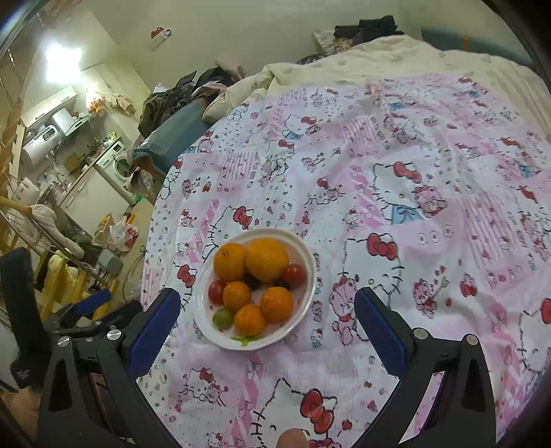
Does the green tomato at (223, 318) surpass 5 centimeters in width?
no
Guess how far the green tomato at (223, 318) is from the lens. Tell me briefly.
Maybe 27.3 centimeters.
